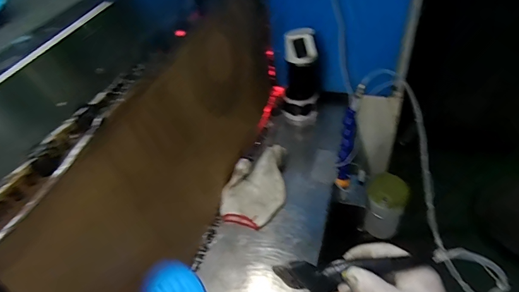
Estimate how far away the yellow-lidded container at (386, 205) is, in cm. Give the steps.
Edge pixels: (386, 172), (386, 239)
Actual span ≈ 14.1 cm
Apparent span = 239 - 172 = 67 px
Focal length ≈ 370 px
Depth = focal length * actual span / apparent span = 370 * 14.1 / 67 = 77.9 cm
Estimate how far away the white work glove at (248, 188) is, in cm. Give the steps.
Edge pixels: (265, 149), (265, 224)
Actual span ≈ 14.3 cm
Apparent span = 224 - 149 = 75 px
Depth = focal length * actual span / apparent span = 370 * 14.3 / 75 = 70.5 cm
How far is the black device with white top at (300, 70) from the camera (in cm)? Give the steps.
Edge pixels: (303, 27), (300, 125)
Actual span ≈ 21.8 cm
Apparent span = sqrt((303 - 300)^2 + (125 - 27)^2) = 98 px
Depth = focal length * actual span / apparent span = 370 * 21.8 / 98 = 82.3 cm
